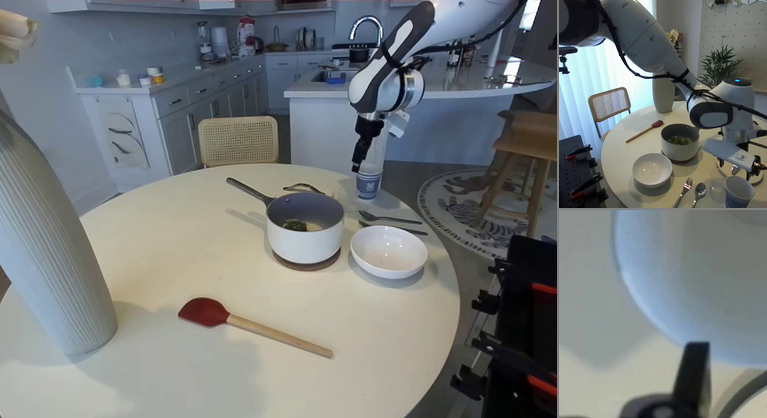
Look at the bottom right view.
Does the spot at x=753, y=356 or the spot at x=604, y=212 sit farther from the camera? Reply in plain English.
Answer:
Measured from the camera, the farther of the spot at x=753, y=356 and the spot at x=604, y=212 is the spot at x=604, y=212.
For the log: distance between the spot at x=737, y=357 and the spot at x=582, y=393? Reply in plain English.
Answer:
In the real scene, the spot at x=737, y=357 and the spot at x=582, y=393 are separated by 20 cm, point to point.
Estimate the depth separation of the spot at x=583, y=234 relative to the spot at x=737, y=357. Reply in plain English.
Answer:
The additional distance from the camera to the spot at x=583, y=234, beyond the spot at x=737, y=357, is 12 cm.
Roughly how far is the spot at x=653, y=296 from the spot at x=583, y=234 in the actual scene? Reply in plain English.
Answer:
Measured in 3D, the distance from the spot at x=653, y=296 to the spot at x=583, y=234 is 13 cm.
